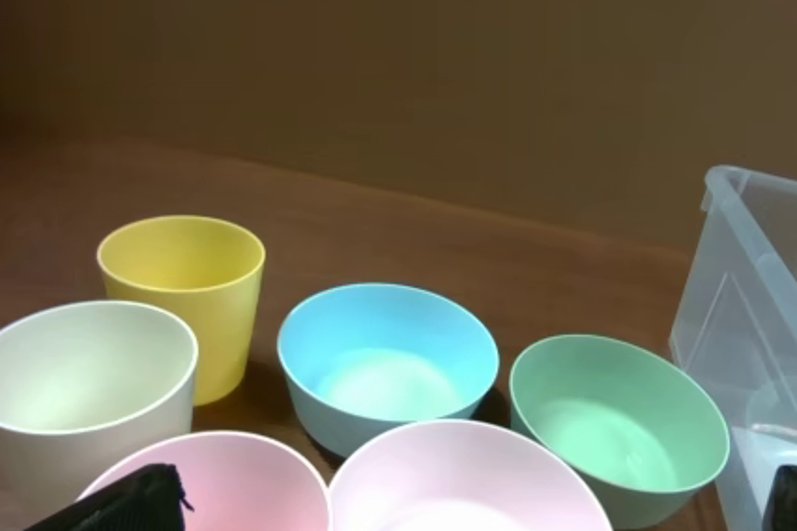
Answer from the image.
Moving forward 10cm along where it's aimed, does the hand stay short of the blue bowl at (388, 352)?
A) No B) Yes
B
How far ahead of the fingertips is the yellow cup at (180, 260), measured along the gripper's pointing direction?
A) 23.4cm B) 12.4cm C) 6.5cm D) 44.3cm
A
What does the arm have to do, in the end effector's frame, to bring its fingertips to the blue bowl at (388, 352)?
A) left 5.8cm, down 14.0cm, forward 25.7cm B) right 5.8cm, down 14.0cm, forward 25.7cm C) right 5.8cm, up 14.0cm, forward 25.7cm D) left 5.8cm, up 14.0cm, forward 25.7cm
A
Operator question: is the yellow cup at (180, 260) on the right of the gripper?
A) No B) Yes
A
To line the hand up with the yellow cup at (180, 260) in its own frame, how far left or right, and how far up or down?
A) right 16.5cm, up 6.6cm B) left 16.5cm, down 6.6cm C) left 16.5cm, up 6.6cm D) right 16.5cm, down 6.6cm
B
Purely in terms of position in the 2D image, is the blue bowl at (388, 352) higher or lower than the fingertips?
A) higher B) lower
A
